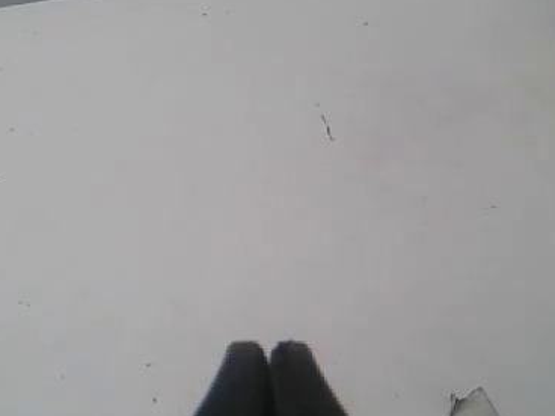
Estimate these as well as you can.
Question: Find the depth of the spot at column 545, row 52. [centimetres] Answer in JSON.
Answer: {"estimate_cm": 50}

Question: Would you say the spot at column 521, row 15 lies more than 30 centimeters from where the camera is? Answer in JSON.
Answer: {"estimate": true}

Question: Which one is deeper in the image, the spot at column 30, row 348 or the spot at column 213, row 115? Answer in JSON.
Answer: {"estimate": "spot at column 213, row 115"}

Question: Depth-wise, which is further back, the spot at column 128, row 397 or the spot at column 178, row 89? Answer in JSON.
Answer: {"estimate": "spot at column 178, row 89"}

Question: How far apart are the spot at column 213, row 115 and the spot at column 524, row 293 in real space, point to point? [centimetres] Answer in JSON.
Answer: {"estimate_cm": 23}

